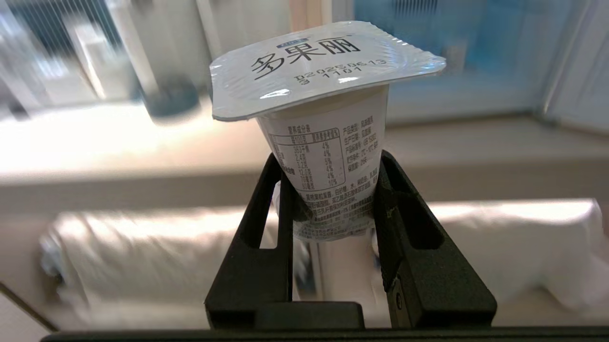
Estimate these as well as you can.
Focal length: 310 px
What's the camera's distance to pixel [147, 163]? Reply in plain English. Pixel [147, 163] lies at roughly 54.5 cm from the camera.
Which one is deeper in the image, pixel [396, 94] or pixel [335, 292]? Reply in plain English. Checking pixel [335, 292] against pixel [396, 94], the farther from the camera turns out to be pixel [335, 292].
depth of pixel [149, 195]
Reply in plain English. The distance between the lens and pixel [149, 195] is 55.2 cm.
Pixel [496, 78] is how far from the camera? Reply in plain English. The range from the camera to pixel [496, 78] is 55.8 cm.
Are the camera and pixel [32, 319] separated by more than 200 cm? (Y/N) N.
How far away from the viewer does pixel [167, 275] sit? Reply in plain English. The depth of pixel [167, 275] is 85.4 cm.
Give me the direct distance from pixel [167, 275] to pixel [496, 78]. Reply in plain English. Straight-line distance, pixel [167, 275] to pixel [496, 78]: 91.5 cm.
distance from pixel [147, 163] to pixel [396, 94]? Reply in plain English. A string stretched from pixel [147, 163] to pixel [396, 94] would measure 45.8 cm.
